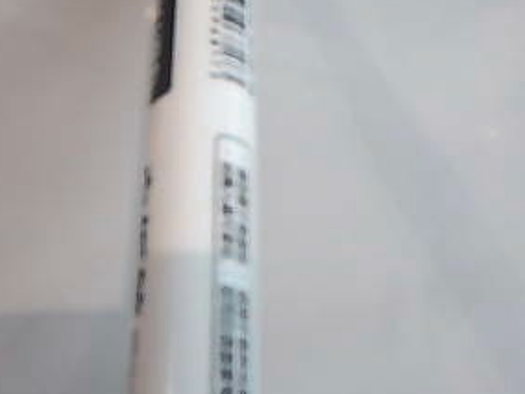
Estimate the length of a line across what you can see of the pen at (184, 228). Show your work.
True span ≈ 1.5 cm
Endpoints: (141, 228), (257, 228)
Span in pixels = 257 - 141 = 116 px
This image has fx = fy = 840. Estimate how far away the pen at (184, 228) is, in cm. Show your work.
Depth = focal length · true span / span in pixels = 840 · 1.5 / 116 = 10.9 cm
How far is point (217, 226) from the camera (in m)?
0.10
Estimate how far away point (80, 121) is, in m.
0.18
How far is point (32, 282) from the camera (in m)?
0.21
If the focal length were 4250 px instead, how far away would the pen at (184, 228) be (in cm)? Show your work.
Depth = focal length · true span / span in pixels = 4250 · 1.5 / 116 = 55.0 cm
